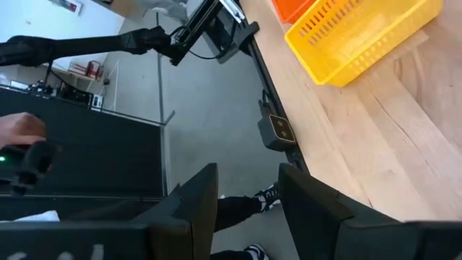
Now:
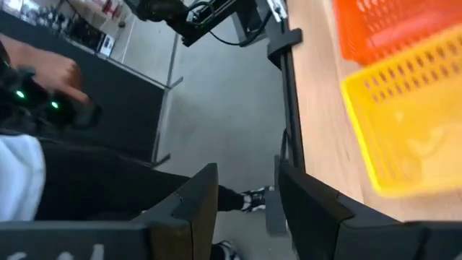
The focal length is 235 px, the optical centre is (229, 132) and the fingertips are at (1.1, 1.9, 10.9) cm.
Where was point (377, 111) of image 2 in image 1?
[314, 51]
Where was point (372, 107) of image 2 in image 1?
[311, 49]
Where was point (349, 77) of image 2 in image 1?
[288, 32]
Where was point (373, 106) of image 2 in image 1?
[311, 48]
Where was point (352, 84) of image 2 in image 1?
[292, 36]
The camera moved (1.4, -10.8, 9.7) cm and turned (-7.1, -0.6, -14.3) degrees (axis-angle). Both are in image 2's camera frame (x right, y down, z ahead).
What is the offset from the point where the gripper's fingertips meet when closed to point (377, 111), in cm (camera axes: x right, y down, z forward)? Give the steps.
In image 1: (314, 51)
Lens distortion: small
Corrected for the turn = (314, 51) rotated by (7.1, 0.6, 14.3) degrees = (343, 42)
Shift in y = 42 - 111 = -69 px
Pixels from centre = 42 - 132 = -90 px
Depth = (focal length * move down - pixels from centre * move ahead) / shift = (235 * (-10.8) - (-90) * 9.7) / (-69) = (-2538 - (-873)) / (-69) = -1665 / (-69) = 24.1 cm
Right of the camera ~ 15.3 cm
Down from the camera ~ -2.2 cm
From the fingertips = (right, down, depth) - fingertips = (15.3, -2.2, 24.1) - (1.1, 1.9, 10.9) = (14.2, -4.1, 13.2) cm
If I closed now, would that point be between the fingertips? no
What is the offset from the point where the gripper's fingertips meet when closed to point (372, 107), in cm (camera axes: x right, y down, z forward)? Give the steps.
In image 1: (311, 49)
Lens distortion: small
Corrected for the turn = (311, 49) rotated by (7.1, 0.6, 14.3) degrees = (340, 39)
Shift in y = 39 - 107 = -68 px
Pixels from centre = 39 - 132 = -93 px
Depth = (focal length * move down - pixels from centre * move ahead) / shift = (235 * (-10.8) - (-93) * 9.7) / (-68) = (-2538 - (-902.1)) / (-68) = -1635.9 / (-68) = 24.1 cm
Right of the camera = (x - centre x) * depth / focal length = (372 - 229) * 24.1 / 235 = 14.7 cm
Down from the camera = (y - centre y) * depth / focal length = (107 - 132) * 24.1 / 235 = -2.6 cm
From the fingertips = (right, down, depth) - fingertips = (14.7, -2.6, 24.1) - (1.1, 1.9, 10.9) = (13.6, -4.5, 13.2) cm
If I closed now, would that point be between the fingertips? no
